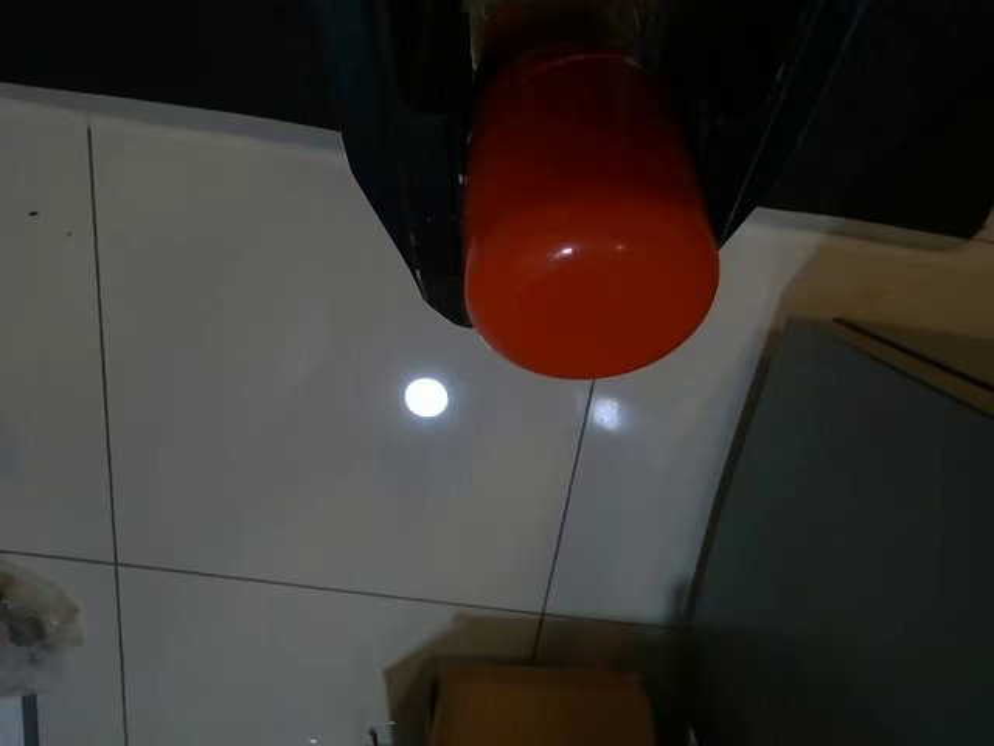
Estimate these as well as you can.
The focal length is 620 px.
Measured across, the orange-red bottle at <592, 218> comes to 2.6cm.
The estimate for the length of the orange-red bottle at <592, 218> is 3.8cm.
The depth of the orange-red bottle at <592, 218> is 6.1cm.
